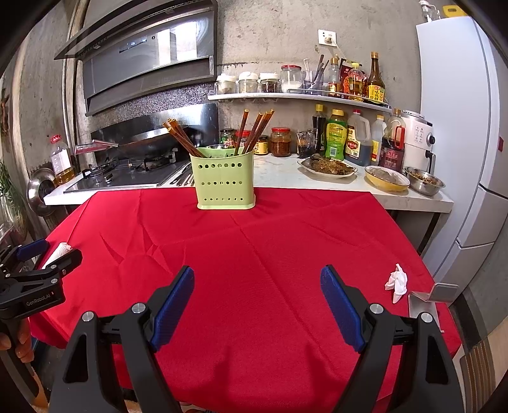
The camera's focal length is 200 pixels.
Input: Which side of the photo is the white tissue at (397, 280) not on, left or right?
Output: left
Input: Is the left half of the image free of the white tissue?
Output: yes
